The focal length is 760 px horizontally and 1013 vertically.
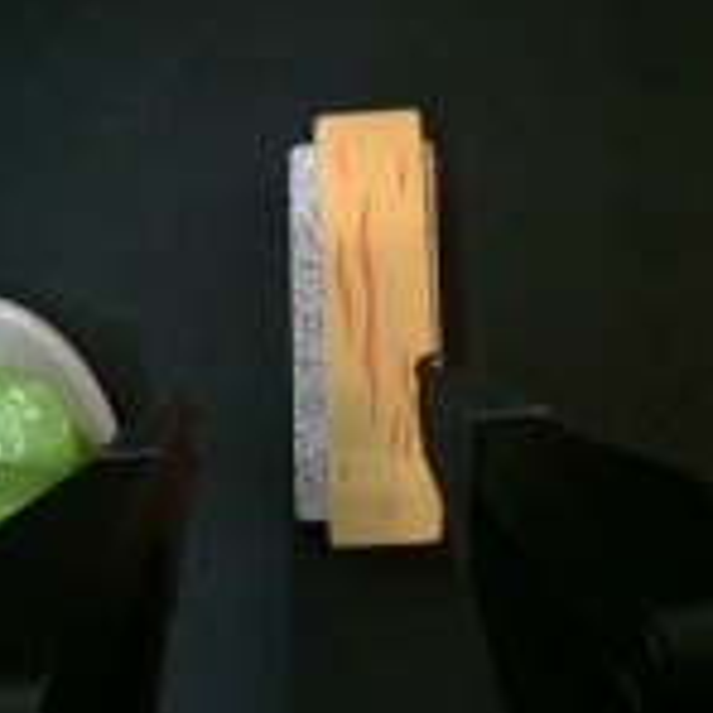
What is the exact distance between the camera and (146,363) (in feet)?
0.704

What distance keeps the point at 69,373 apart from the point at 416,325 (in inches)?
3.70

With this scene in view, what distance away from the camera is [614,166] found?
8.72 inches

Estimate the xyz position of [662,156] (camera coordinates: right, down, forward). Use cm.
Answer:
(8.8, -4.4, 22.2)

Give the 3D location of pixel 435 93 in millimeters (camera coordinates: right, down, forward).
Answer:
(23, -58, 221)

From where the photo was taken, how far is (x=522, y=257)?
21.9 centimetres

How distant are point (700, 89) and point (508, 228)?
0.065 metres

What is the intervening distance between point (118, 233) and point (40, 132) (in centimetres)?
3.4

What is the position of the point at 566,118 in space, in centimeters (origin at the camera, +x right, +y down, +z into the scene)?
(6.1, -5.2, 22.2)

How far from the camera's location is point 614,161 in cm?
22.2

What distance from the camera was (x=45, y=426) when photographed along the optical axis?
0.590ft

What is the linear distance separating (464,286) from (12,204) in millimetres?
134

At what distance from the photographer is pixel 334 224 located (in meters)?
0.191

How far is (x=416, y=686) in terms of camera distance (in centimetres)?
21.3

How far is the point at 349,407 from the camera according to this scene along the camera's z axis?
0.190 m

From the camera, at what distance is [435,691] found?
0.213 metres

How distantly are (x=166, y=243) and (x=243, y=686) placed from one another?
9.7cm

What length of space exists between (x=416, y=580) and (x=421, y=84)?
0.350ft
